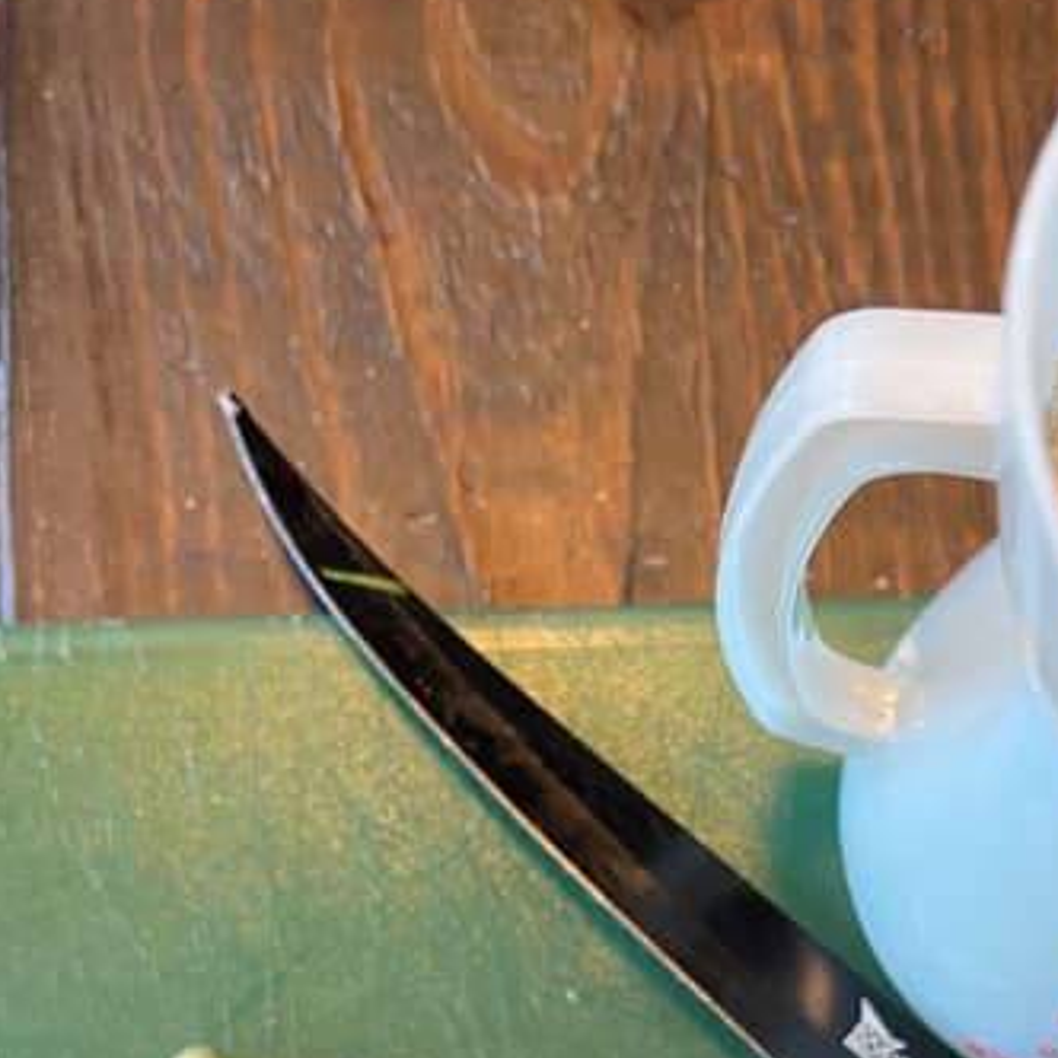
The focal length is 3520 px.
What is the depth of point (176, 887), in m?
0.542
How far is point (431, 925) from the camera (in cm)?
54.3
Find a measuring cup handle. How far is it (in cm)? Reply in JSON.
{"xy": [811, 479], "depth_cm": 43.2}
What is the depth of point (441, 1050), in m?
0.541
